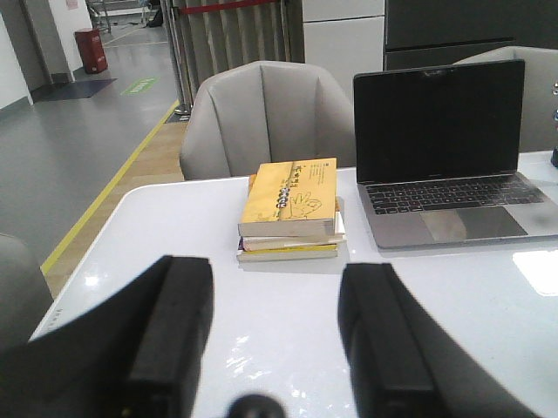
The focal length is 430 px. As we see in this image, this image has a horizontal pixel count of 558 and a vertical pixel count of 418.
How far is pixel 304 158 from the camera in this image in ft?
3.880

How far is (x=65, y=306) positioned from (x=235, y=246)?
254 millimetres

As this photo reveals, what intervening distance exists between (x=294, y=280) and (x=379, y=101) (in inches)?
14.55

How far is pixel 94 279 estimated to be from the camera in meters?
0.649

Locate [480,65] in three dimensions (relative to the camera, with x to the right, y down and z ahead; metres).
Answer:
(0.350, -0.216, 0.752)

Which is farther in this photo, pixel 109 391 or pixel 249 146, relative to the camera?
pixel 249 146

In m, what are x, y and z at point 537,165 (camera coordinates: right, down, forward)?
(0.503, -0.046, 0.842)

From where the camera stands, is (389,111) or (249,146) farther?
(249,146)

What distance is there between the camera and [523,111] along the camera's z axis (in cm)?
105.4

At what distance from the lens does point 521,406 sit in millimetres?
65

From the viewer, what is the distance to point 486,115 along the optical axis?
2.552ft

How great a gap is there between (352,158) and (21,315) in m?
0.774

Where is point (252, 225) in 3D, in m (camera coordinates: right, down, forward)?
(-0.041, 0.054, 0.636)

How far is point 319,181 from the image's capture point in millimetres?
721

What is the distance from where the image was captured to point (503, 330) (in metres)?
0.497

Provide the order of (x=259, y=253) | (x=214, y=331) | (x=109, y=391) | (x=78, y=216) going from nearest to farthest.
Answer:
(x=109, y=391) → (x=214, y=331) → (x=259, y=253) → (x=78, y=216)

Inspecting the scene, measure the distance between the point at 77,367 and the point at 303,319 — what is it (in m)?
0.498

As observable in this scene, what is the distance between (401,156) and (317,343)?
0.428 metres

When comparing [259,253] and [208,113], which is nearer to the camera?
[259,253]

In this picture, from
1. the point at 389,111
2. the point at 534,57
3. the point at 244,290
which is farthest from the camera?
the point at 534,57

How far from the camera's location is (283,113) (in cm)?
114.8

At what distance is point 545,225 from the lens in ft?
2.144

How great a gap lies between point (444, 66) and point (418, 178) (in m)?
0.206
